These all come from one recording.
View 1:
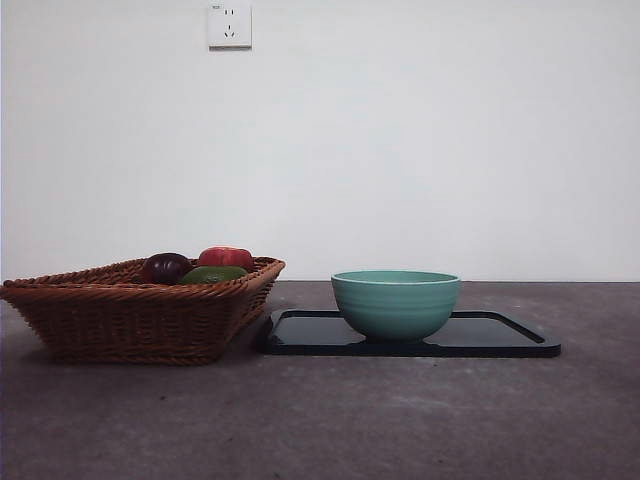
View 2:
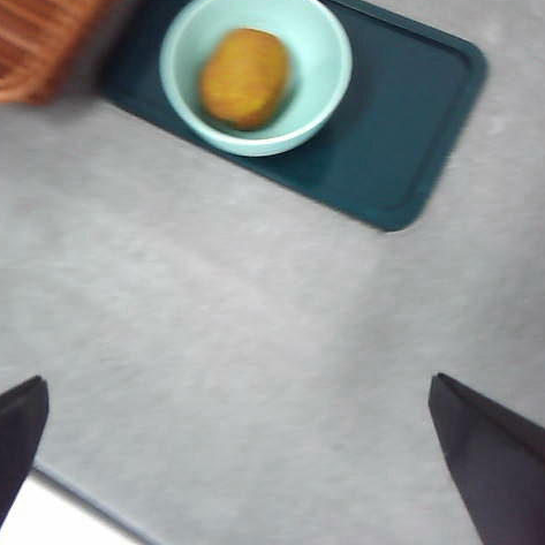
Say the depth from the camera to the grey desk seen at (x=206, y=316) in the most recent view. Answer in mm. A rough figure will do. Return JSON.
{"estimate_mm": 363}
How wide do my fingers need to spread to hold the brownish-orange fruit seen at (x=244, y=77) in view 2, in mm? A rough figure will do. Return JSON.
{"estimate_mm": 60}
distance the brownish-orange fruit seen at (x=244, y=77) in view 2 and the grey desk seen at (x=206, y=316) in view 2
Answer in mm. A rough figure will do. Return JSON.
{"estimate_mm": 165}
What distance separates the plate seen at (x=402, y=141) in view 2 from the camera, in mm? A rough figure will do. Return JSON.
{"estimate_mm": 382}
